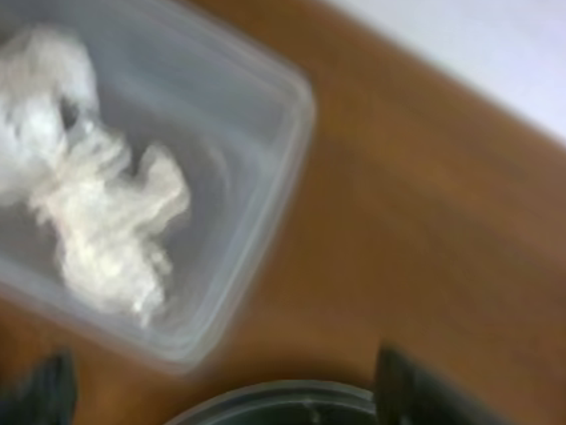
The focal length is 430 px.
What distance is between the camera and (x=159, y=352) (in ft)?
0.953

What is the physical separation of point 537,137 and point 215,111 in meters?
0.365

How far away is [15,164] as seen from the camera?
10.92 inches

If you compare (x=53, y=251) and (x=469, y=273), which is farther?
(x=469, y=273)

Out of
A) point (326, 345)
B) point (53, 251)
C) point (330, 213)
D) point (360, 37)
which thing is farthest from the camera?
point (360, 37)

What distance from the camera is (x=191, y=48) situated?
0.379 m

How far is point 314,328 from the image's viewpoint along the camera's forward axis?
13.51 inches

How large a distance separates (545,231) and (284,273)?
0.952ft

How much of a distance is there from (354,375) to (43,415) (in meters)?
0.302

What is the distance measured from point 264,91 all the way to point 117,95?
0.130 meters

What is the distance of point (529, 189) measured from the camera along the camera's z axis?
1.576ft

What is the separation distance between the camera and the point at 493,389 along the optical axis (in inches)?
15.19

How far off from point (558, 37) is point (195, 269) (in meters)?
0.380

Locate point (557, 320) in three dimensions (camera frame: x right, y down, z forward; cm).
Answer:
(25.5, 10.1, 43.6)

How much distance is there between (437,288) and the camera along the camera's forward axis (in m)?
0.398

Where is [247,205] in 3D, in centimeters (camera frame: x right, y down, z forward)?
(-3.0, -0.5, 34.4)

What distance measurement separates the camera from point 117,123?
32.7 centimetres

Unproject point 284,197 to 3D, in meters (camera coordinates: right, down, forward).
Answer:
(0.000, -0.012, 0.369)

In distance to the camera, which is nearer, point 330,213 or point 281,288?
point 281,288

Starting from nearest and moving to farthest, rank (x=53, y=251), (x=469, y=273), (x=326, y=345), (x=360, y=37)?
(x=53, y=251)
(x=326, y=345)
(x=469, y=273)
(x=360, y=37)

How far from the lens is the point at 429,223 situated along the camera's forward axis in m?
0.418

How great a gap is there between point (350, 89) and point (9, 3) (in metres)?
0.312
